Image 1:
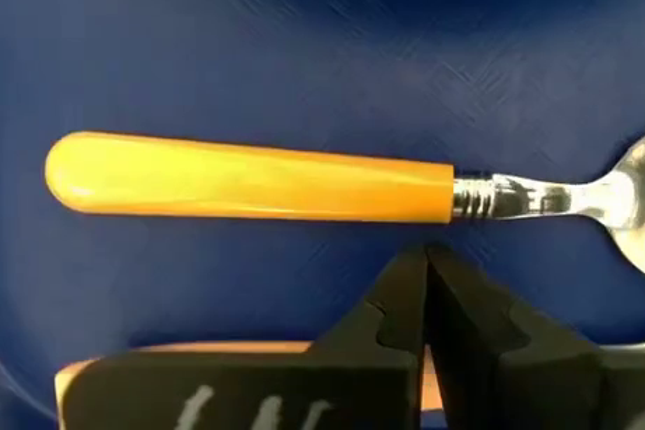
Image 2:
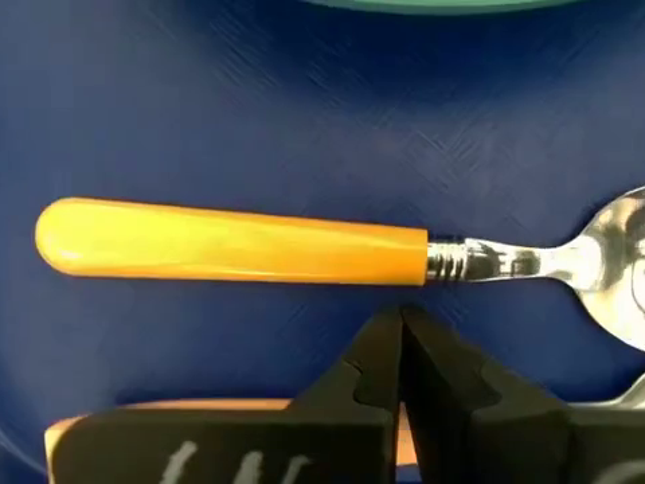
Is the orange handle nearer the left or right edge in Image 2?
Left

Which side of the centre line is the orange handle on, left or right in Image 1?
Left

